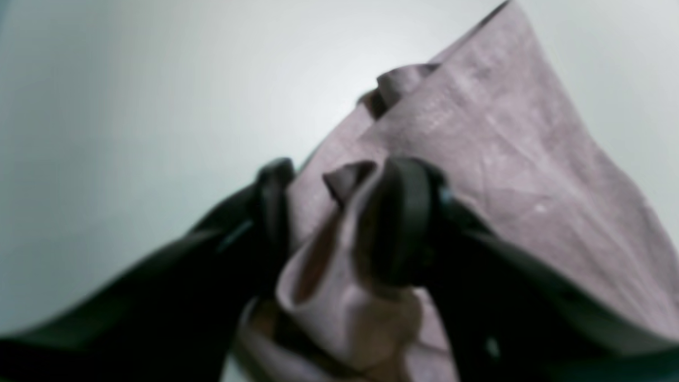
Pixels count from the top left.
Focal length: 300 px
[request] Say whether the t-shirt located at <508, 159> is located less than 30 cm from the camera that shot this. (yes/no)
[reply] Yes.
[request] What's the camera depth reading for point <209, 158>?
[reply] ~11.9 cm.
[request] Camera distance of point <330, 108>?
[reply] ~13.4 cm.
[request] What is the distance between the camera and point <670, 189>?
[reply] ~16.5 cm.
